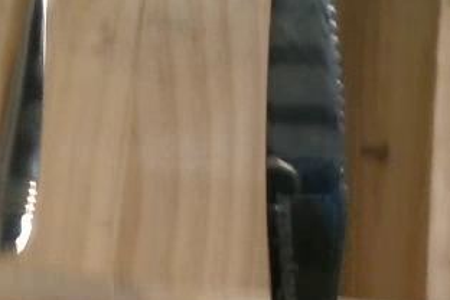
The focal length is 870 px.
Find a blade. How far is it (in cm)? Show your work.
Pixel: (305, 142)
Endpoints: (267, 174), (343, 174)
Size in the image = 343 - 267 = 76 px
Physical size ≈ 1.4 cm
Depth = focal length * physical size / size in the image = 870 * 1.4 / 76 = 16.0 cm
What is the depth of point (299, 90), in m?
0.162
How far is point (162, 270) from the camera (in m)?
0.375
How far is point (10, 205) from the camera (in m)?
0.370
